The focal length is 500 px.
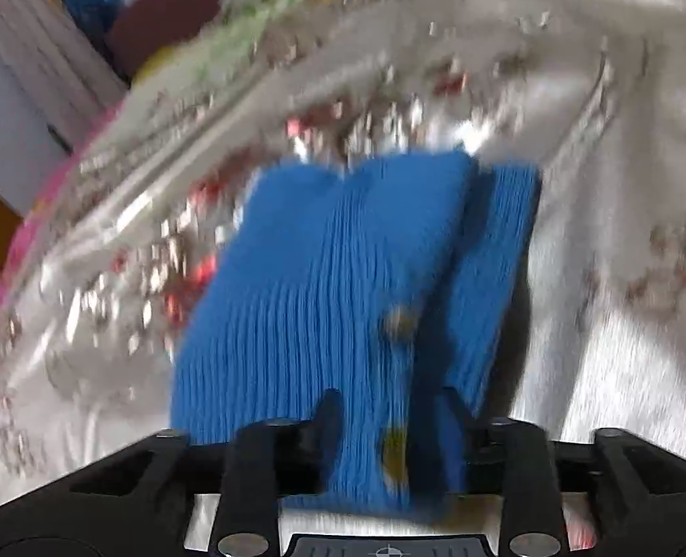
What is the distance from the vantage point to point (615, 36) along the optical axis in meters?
0.313

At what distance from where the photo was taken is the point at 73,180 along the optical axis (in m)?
1.034

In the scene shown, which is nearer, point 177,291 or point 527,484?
point 527,484

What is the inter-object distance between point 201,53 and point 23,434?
1.005 m

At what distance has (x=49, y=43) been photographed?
1946 mm

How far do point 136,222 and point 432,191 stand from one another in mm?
471

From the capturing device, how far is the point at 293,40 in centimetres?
71.6

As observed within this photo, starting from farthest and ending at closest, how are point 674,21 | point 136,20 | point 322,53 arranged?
1. point 136,20
2. point 322,53
3. point 674,21

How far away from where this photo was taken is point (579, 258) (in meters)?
0.221

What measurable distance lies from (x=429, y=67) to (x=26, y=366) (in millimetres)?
601

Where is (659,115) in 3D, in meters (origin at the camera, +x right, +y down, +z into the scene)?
(0.183, -0.097, 0.237)

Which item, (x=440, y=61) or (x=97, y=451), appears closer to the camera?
(x=97, y=451)

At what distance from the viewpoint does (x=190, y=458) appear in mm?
83

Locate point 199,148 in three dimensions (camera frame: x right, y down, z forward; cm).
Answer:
(-20.2, -17.8, 65.5)

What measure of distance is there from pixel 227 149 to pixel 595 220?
1.519ft

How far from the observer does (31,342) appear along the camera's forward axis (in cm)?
59.2

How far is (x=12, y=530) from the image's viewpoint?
52 millimetres

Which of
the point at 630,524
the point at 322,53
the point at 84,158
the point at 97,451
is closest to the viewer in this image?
the point at 630,524

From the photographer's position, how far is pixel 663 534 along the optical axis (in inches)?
1.99

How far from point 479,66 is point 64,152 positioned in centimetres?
263.7

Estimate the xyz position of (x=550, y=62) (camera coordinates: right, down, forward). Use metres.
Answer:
(0.153, -0.164, 0.327)

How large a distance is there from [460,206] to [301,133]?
0.273 m

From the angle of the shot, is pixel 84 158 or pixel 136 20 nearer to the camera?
pixel 84 158
